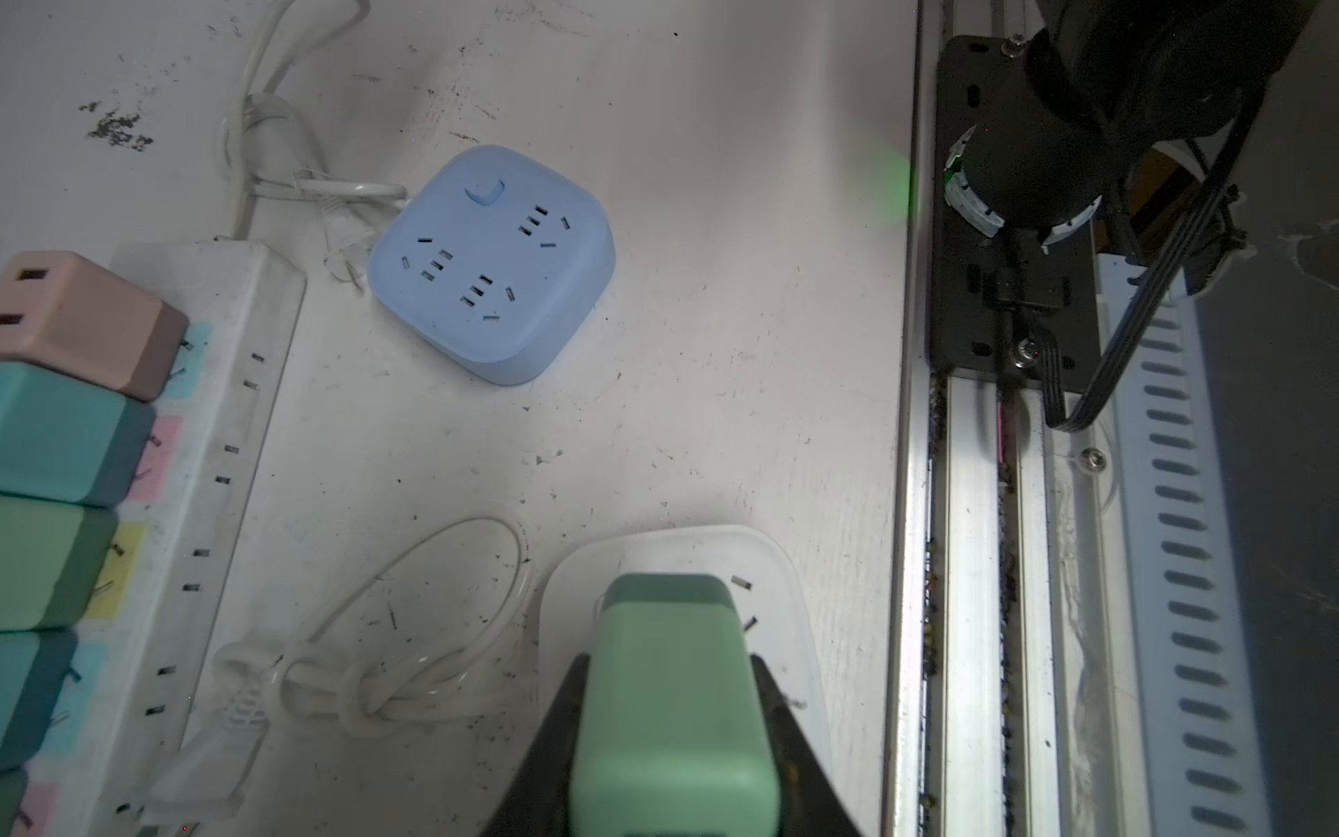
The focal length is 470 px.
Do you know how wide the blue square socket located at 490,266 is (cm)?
Maybe 9.9cm.
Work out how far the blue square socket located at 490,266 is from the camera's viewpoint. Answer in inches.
Somewhere near 8.6in.
